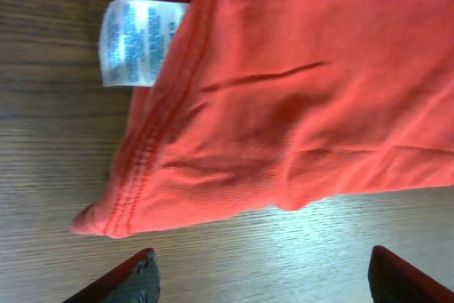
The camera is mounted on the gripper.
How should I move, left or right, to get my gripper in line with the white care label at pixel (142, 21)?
Left
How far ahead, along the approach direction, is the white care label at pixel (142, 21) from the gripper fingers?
5.2 cm
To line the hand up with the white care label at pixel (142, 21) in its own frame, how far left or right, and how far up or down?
Left by 4.7 cm, up by 7.2 cm
